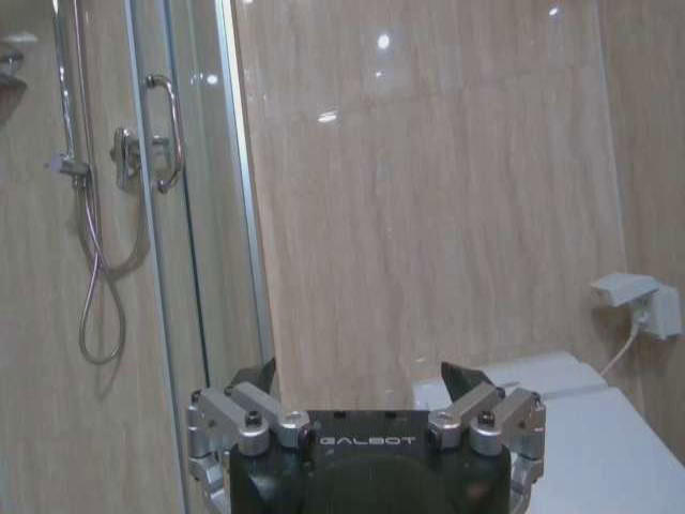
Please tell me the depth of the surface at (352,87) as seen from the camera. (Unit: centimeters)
101 cm

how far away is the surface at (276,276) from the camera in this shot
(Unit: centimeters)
102 cm

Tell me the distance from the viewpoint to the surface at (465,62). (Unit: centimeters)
101 cm

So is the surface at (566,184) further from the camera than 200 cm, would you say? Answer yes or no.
No

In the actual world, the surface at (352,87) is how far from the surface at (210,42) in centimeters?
42 cm

